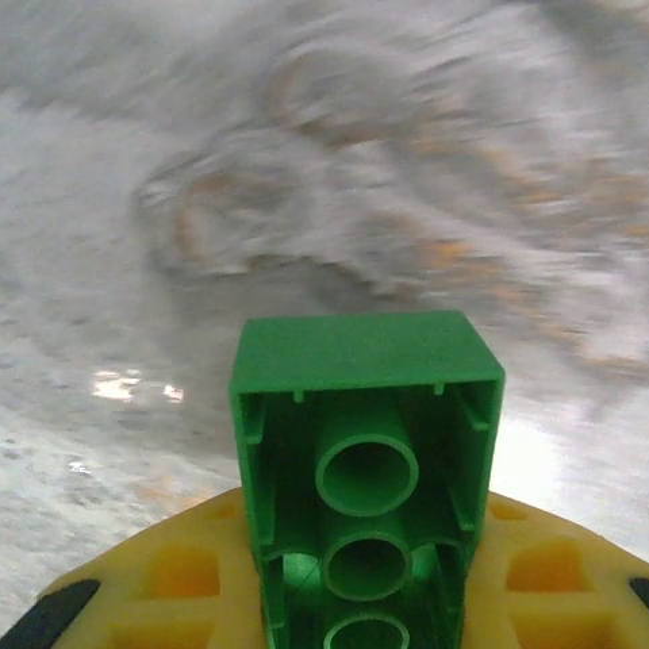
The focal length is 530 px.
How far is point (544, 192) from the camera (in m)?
0.09
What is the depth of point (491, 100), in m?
0.09
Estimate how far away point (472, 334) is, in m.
0.07
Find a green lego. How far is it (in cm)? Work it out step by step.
Location: (367, 415)
Opposite edges: (242, 479), (488, 479)
Span in the image = 488 - 242 = 246 px
Physical span ~ 3.0 cm
Distance = focal length * physical span / span in the image = 530 * 3.0 / 246 = 6.5 cm
